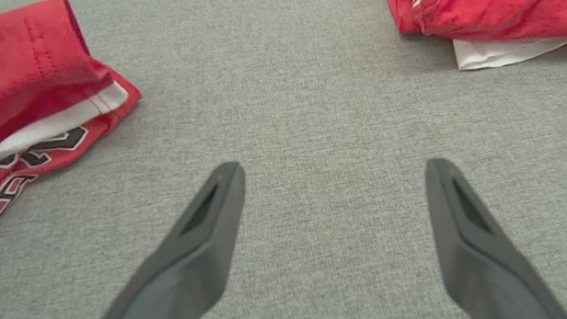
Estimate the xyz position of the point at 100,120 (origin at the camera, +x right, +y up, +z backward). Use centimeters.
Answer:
(-8.9, 1.9, -22.9)

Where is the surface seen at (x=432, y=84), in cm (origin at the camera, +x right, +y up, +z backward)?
(8.2, 4.1, -24.3)

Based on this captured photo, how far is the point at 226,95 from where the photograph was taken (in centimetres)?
24.9

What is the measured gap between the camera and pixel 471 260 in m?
0.079

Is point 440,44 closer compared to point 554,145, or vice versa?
point 554,145

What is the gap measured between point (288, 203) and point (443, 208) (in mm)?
113

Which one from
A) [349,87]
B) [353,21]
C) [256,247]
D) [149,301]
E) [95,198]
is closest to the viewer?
[149,301]

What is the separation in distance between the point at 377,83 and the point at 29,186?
0.590 feet

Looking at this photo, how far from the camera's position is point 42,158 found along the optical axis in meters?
0.216

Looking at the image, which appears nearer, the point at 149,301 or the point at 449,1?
the point at 149,301

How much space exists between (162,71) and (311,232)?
0.141 meters

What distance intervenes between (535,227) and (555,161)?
4.0 centimetres

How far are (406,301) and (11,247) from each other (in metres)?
0.161

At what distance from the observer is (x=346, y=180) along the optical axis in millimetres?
205

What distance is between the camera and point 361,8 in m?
0.305

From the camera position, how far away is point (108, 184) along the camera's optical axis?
21.4 centimetres

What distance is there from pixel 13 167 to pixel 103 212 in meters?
0.048

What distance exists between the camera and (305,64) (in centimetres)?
26.5

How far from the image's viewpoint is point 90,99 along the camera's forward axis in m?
0.218

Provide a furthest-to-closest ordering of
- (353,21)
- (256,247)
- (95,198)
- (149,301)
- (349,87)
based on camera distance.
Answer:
(353,21), (349,87), (95,198), (256,247), (149,301)

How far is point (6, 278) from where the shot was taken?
0.188 meters

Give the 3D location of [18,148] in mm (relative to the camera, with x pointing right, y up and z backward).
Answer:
(-117, 5, -209)

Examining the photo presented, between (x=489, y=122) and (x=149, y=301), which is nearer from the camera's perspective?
(x=149, y=301)
